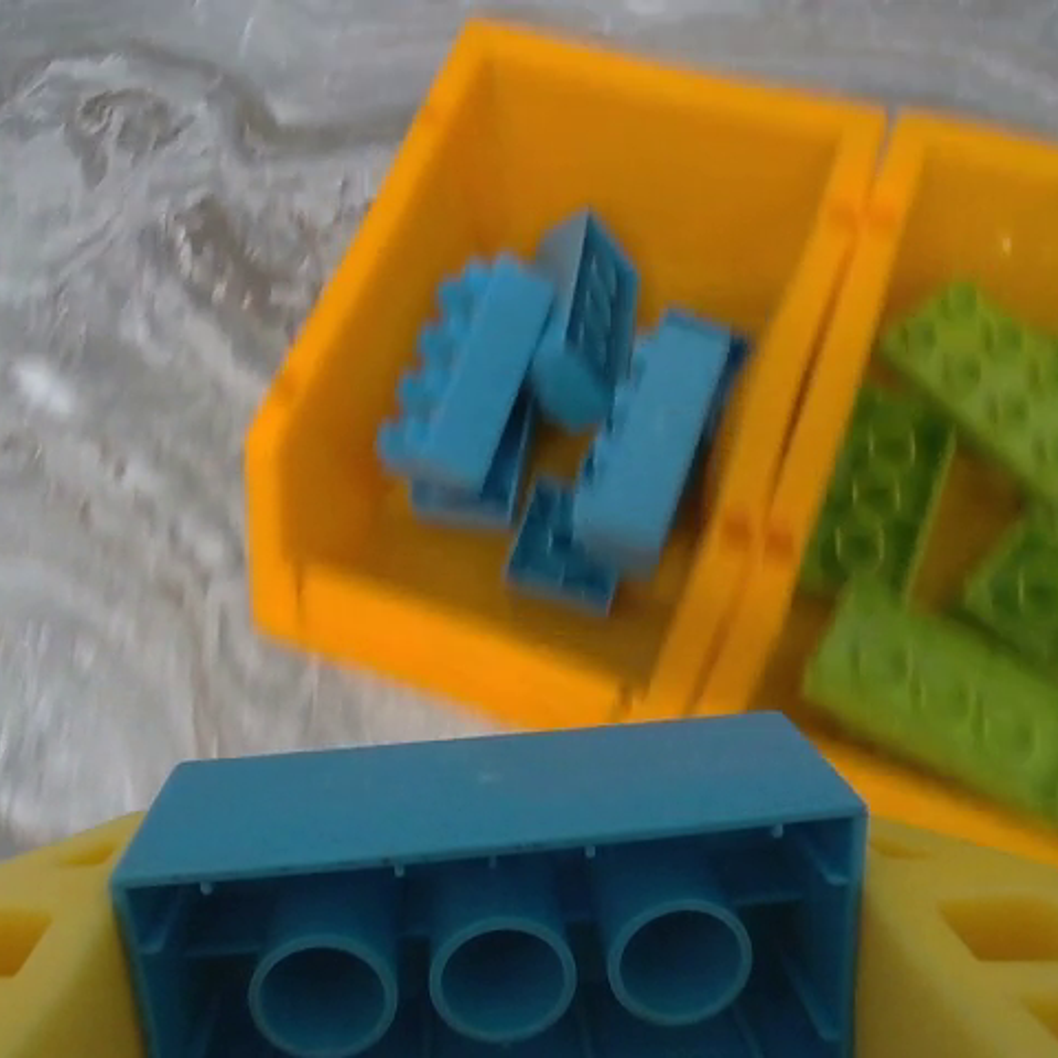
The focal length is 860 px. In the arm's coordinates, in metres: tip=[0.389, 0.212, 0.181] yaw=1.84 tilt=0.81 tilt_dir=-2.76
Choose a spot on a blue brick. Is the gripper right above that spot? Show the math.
Blue brick: pixel (627, 891)
Going straight down, the gripper lands at: (495, 855)
Error right in the picture ~ 0.013 m
Error up in the picture ~ -0.004 m
Picture right, in the arm's axes = (cos(yaw), sin(yaw)) = (cos(1.84), sin(1.84)) = (-0.266, 0.964)
Picture up, in the arm's axes = (-sin(yaw), cos(yaw)) = (-0.964, -0.266)
Move = error right * picture right + error up * picture up = 0.013 * (-0.266, 0.964) + (-0.004) * (-0.964, -0.266) = (0.000, 0.014) m
New position = tip + move = (0.389, 0.212) + (0.000, 0.014) = (0.389, 0.226) m
Length of the move = sqrt(0.000**2 + 0.014**2) = 0.014 m
Lined up (within 0.02 m)? 0.014 < 0.02, so yes
